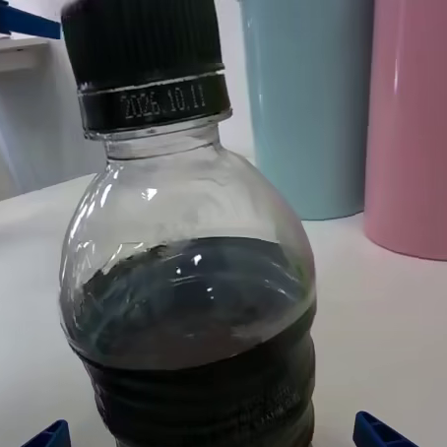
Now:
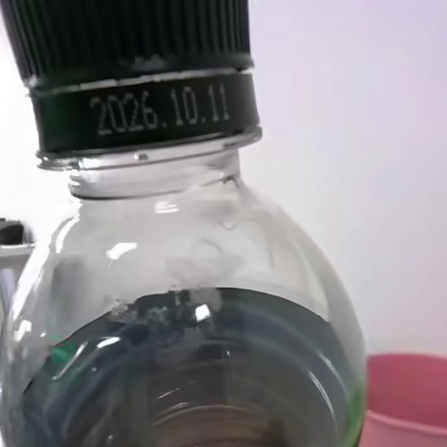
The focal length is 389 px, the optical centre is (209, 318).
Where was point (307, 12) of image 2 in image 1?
out of view
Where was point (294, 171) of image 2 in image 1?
out of view
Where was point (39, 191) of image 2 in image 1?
out of view
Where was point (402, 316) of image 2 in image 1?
out of view
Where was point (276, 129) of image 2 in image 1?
out of view
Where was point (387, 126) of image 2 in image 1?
out of view
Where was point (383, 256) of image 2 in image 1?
out of view
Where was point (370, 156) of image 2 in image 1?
out of view
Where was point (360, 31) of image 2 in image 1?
out of view
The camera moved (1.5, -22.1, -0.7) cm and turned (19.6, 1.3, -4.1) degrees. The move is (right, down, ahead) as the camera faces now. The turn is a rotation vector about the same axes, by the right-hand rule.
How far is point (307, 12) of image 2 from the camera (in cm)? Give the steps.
Same point in image 1: out of view, so can't triangulate
Estimated depth ≈ 52.2 cm
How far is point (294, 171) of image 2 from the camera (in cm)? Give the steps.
Same point in image 1: out of view, so can't triangulate
Estimated depth ≈ 59.6 cm
